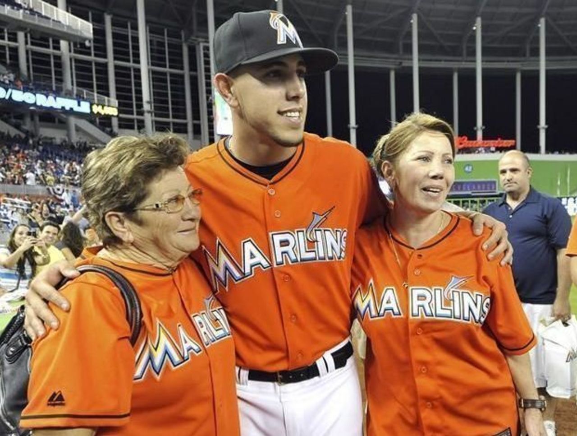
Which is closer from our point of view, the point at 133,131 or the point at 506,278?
the point at 506,278

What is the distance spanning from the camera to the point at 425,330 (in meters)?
1.91

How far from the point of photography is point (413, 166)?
1983 millimetres

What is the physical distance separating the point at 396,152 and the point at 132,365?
1.25 m

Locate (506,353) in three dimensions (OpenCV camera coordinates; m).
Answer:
(0.86, 0.53, 2.04)

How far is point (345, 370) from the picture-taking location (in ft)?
6.84

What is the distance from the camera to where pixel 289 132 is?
1.86 m

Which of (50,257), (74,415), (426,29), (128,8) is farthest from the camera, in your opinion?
(426,29)

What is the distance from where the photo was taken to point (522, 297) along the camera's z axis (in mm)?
4441

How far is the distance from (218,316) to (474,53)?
39283 millimetres

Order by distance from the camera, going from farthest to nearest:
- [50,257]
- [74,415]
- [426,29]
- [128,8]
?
1. [426,29]
2. [128,8]
3. [50,257]
4. [74,415]

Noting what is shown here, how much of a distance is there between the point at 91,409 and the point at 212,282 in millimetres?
691

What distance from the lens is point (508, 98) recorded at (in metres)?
37.4

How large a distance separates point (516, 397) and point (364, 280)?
771mm

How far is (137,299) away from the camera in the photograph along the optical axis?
1500 mm

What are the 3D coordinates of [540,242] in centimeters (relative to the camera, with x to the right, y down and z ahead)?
(215, 21, 439)

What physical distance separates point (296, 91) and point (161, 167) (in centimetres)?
56

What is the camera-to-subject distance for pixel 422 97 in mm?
37250

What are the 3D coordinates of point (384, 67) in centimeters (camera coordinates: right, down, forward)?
(663, -1040, 3569)

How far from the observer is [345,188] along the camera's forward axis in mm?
2100

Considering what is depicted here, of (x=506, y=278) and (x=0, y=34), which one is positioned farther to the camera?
(x=0, y=34)

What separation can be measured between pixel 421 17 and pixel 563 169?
13.0 meters

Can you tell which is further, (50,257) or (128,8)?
(128,8)
